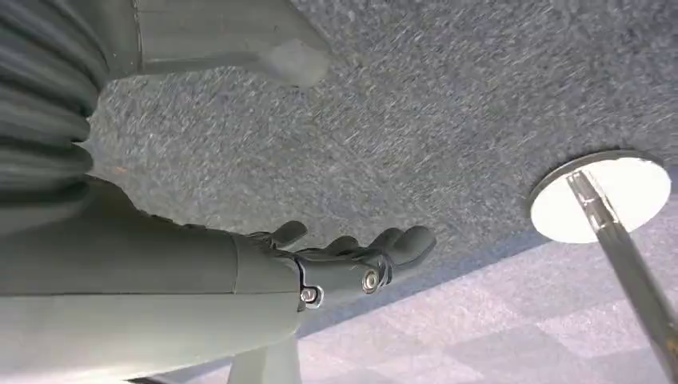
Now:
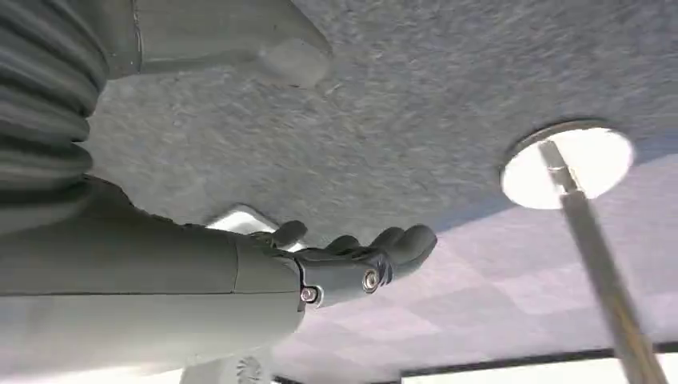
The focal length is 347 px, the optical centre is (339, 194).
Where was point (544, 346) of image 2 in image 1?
out of view
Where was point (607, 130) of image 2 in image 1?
[637, 159]
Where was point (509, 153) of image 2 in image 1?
[535, 188]
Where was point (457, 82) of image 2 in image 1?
[473, 123]
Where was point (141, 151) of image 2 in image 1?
[175, 205]
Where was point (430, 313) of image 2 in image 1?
[469, 357]
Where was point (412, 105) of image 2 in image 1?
[429, 147]
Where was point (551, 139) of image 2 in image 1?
[580, 171]
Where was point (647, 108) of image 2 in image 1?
[677, 134]
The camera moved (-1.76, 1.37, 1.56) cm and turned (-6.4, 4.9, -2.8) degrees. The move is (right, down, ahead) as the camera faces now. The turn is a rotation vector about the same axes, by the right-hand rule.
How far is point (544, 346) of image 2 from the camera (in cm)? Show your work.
Match in image 1: out of view, so can't triangulate
Estimated depth ≈ 194.4 cm
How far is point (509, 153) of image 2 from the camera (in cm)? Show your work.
Match in image 1: (535, 188)
Lens distortion: small
Without the rotation = (535, 188) rotated by (6.4, -4.9, 2.8) degrees = (500, 159)
Disparity in x = 500 - 509 = -9 px, too small to triangulate
Estimated depth ≈ 89.6 cm
